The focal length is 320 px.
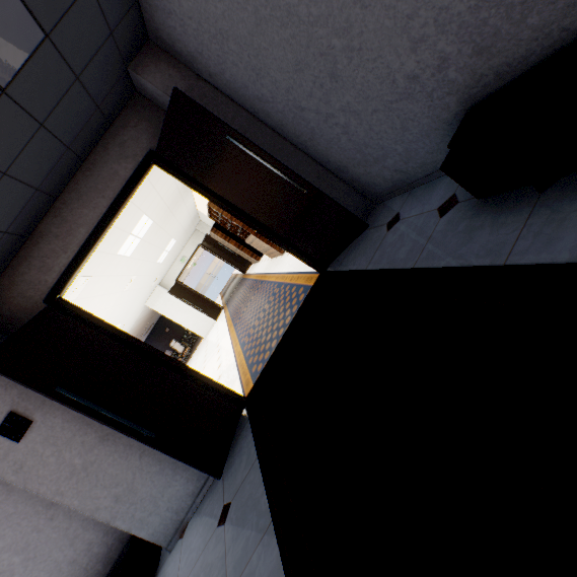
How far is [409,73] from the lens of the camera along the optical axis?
1996 mm

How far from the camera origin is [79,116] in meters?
2.98

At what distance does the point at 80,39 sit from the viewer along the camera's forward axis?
245 cm

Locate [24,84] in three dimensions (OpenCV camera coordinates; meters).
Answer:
(-1.90, -1.47, 2.25)

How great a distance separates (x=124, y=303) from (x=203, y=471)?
8017mm

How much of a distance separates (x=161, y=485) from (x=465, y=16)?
4.46 meters

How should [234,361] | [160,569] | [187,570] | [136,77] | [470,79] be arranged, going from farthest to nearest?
1. [234,361]
2. [160,569]
3. [136,77]
4. [187,570]
5. [470,79]

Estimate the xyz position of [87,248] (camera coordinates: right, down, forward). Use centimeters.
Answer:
(-222, -45, 356)

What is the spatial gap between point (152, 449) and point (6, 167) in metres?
2.91

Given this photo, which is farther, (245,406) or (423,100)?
(245,406)

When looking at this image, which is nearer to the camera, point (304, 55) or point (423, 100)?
point (423, 100)

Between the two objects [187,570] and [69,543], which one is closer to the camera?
[187,570]

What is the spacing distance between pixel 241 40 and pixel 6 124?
188cm

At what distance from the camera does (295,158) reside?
142 inches

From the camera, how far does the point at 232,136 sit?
3.28 m

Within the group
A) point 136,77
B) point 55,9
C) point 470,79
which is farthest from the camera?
point 136,77

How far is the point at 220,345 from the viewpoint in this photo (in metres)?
9.01

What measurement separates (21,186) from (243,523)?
338cm

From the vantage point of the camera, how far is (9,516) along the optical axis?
3.52 meters

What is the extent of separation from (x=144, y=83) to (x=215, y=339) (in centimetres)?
863

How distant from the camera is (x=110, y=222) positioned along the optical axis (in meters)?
3.68

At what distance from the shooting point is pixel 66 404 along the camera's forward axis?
3.02 meters

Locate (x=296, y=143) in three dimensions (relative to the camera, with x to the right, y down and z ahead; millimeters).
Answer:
(89, -1631, 3559)
